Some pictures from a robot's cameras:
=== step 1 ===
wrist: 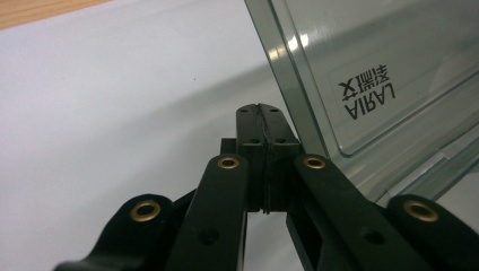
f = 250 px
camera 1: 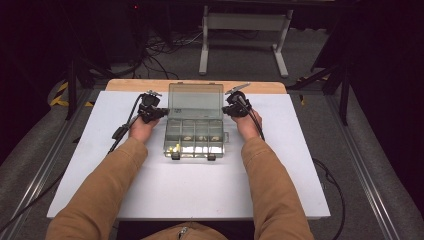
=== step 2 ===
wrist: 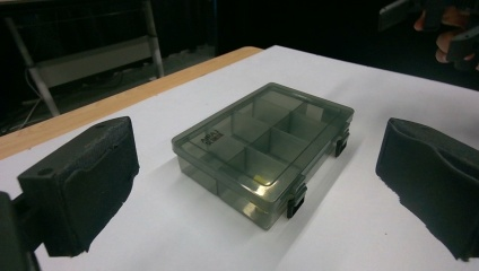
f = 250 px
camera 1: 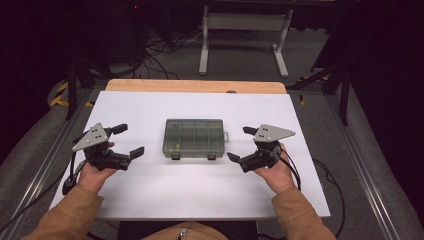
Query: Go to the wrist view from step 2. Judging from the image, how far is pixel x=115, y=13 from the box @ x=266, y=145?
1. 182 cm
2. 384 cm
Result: 1
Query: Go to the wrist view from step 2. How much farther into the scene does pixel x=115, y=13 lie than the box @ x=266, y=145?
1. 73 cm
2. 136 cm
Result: 2
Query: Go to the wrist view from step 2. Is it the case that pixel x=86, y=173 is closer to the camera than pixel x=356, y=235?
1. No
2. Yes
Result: 2
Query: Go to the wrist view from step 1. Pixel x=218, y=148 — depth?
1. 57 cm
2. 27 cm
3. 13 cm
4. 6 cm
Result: 3
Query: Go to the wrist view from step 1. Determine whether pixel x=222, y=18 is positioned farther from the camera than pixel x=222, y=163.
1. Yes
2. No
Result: 1
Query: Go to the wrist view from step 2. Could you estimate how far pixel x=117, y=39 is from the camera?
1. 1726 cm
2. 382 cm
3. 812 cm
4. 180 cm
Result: 4
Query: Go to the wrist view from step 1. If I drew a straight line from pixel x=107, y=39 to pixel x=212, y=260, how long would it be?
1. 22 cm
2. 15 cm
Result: 2
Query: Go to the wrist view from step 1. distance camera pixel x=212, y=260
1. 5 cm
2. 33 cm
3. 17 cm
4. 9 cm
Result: 1
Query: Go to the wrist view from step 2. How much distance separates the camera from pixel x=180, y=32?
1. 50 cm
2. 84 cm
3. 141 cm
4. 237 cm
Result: 4
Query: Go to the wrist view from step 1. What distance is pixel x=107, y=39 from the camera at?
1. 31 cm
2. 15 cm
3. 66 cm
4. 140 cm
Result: 2
